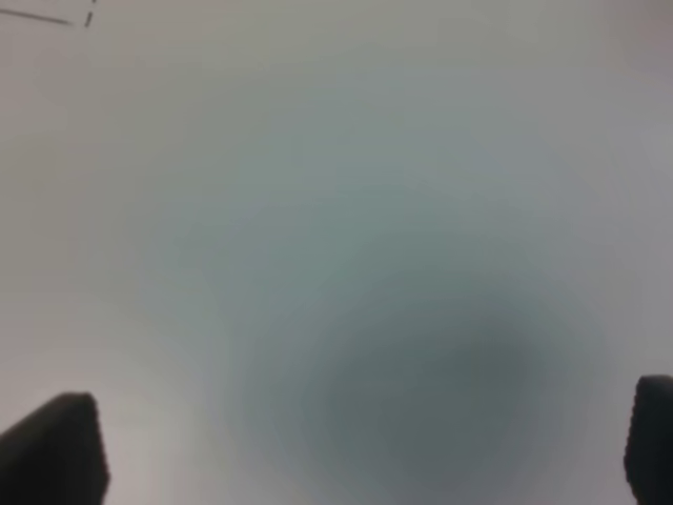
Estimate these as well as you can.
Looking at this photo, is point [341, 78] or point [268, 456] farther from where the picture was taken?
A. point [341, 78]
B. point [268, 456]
A
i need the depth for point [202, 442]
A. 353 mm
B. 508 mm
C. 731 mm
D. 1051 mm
A
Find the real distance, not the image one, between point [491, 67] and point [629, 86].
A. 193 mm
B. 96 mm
B
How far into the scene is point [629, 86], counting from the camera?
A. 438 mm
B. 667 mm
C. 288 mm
A
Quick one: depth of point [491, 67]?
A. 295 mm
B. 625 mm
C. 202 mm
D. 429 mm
D
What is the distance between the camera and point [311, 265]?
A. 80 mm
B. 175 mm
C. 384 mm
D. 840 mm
C
